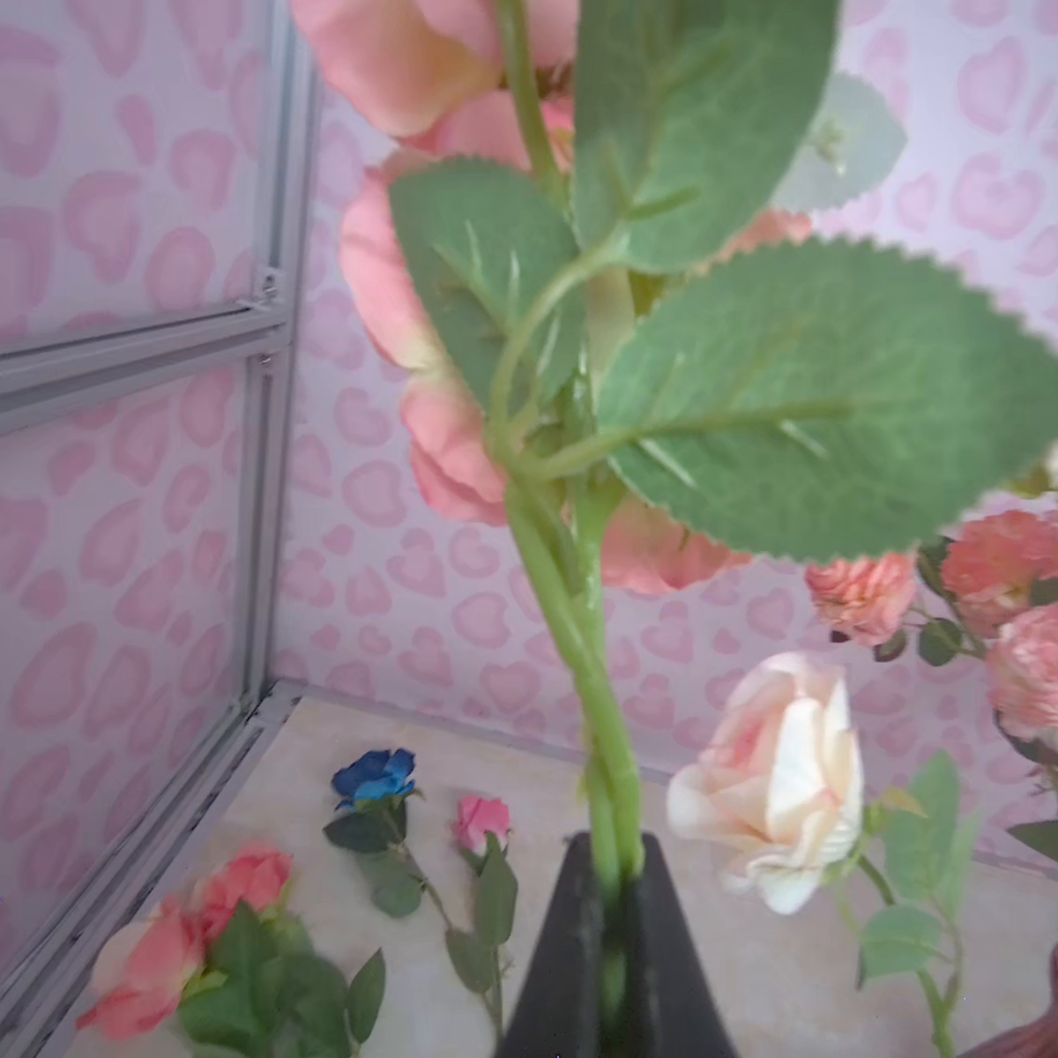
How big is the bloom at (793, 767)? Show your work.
True span ≈ 6.7 cm
Edges: (736, 851), (847, 690)
Span in the image = √((847 − 736)² + (851 − 690)²) = 196 px
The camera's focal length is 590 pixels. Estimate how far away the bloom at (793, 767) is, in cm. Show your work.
Depth = focal length × true span / span in the image = 590 × 6.7 / 196 = 20.2 cm
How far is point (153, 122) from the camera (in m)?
0.373
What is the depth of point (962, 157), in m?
0.525
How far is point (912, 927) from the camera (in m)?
0.212
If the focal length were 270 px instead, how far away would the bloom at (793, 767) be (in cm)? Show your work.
Depth = focal length × true span / span in the image = 270 × 6.7 / 196 = 9.2 cm
